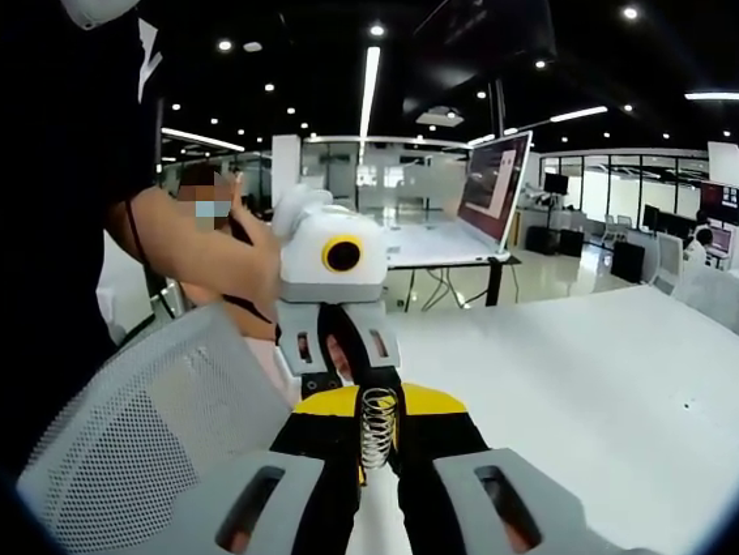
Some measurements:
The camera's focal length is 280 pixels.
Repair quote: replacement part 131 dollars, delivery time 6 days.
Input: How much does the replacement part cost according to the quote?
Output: The replacement part costs 131 dollars.
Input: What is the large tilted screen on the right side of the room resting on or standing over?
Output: A white table
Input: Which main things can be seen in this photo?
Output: There are people, office chairs, white tables, screens, ceiling lights and a grey, black and yellow gripper.
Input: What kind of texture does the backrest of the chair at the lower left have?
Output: A fine mesh
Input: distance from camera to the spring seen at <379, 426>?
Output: 10.5 cm
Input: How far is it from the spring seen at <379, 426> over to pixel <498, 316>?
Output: 54.9 cm
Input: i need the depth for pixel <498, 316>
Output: 57.4 cm
